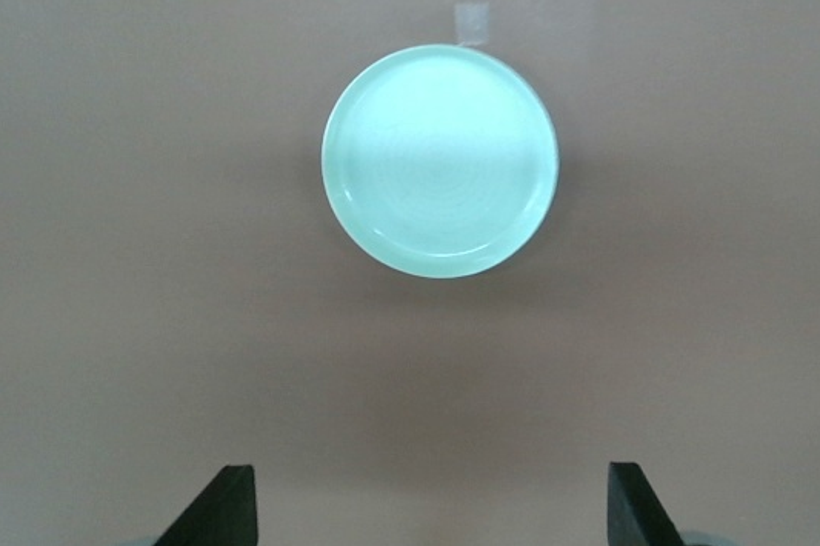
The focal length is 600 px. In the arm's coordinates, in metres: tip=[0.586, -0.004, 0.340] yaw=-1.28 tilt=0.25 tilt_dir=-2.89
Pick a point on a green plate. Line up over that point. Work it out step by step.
Green plate: pixel (442, 162)
Going straight down, the gripper lands at: (460, 189)
Offset right in the picture ≈ -0.013 m
Offset up in the picture ≈ 0.022 m
Picture right, in the arm's axes = (cos(yaw), sin(yaw)) = (cos(-1.28), sin(-1.28)) = (0.287, -0.958)
Picture up, in the arm's axes = (-sin(yaw), cos(yaw)) = (0.958, 0.287)
Move = offset right * picture right + offset up * picture up = -0.013 * (0.287, -0.958) + 0.022 * (0.958, 0.287) = (0.017, 0.019) m
Goal = tip + move = (0.586, -0.004) + (0.017, 0.019) = (0.603, 0.015) m
Distance to move = sqrt(0.017^2 + 0.019^2) = 0.025 m
Lined up already (within 0.02 m)? 0.025 >= 0.02, so no
